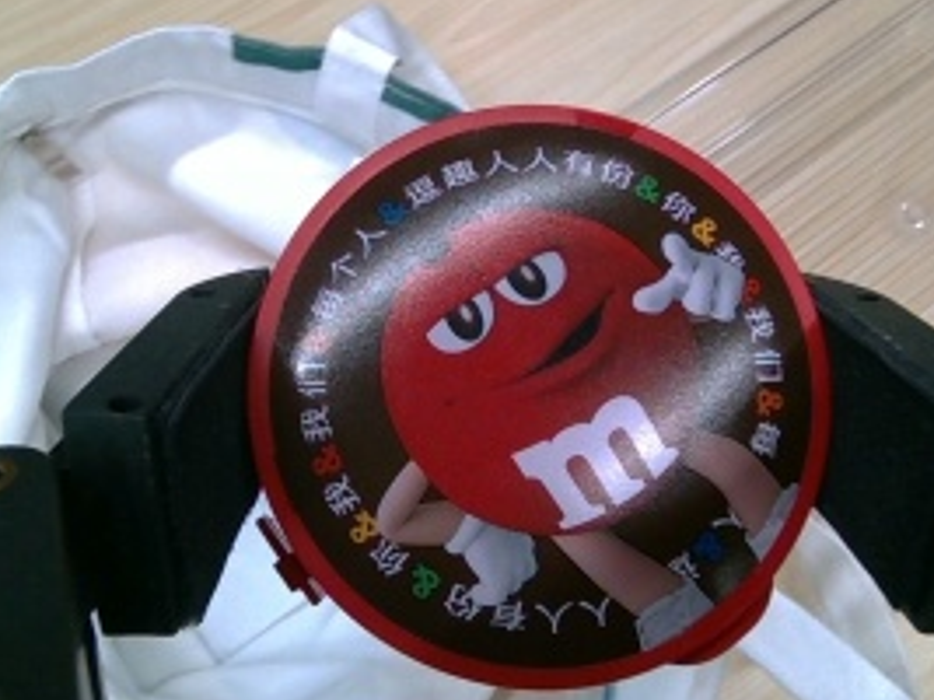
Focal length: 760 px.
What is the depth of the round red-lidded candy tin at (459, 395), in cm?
8.2
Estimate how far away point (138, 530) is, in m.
0.069
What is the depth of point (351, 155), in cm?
28.0
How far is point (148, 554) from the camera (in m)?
0.070
